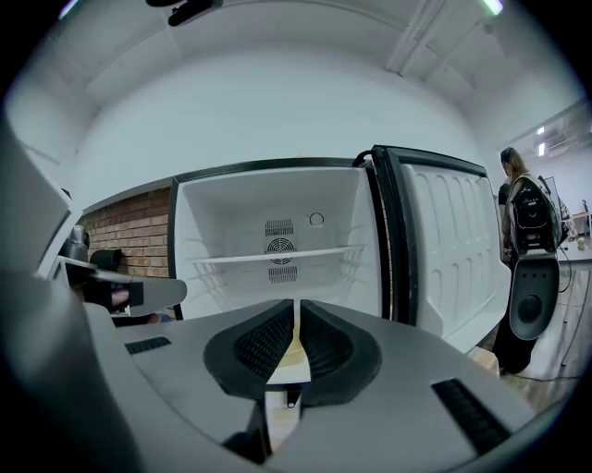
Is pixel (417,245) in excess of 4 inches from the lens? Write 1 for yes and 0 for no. 1
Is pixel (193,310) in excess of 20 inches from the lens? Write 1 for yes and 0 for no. 0
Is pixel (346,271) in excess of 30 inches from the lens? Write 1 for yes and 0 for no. 0
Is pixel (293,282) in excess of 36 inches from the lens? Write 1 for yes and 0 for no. 0
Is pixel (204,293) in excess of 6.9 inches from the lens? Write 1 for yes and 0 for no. 1
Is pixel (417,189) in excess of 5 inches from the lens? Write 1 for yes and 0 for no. 1
